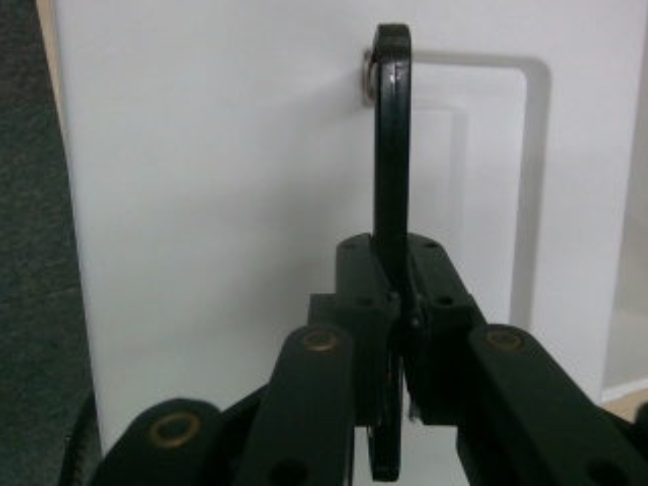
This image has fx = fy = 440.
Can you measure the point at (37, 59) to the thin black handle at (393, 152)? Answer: 99.6 cm
